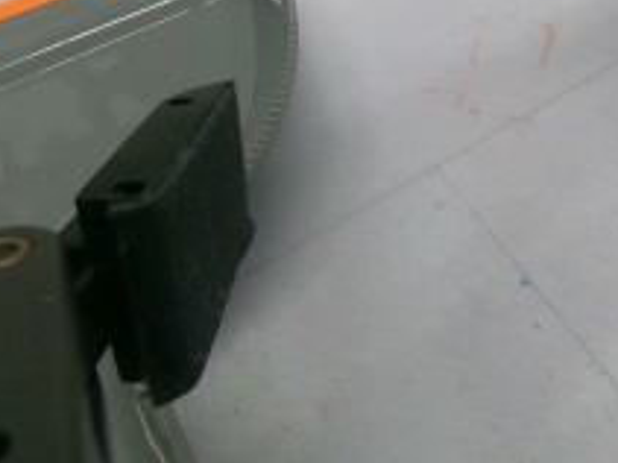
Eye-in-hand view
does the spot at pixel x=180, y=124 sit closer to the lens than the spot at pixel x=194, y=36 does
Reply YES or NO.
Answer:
YES
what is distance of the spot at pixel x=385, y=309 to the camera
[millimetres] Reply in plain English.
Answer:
The range from the camera to the spot at pixel x=385, y=309 is 163 millimetres.
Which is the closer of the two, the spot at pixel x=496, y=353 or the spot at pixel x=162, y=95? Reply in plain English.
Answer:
The spot at pixel x=496, y=353 and the spot at pixel x=162, y=95 differ in depth, and the closer of them is the spot at pixel x=496, y=353.
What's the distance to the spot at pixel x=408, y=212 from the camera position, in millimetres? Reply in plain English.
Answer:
Along the camera's viewing axis, the spot at pixel x=408, y=212 is 174 millimetres out.
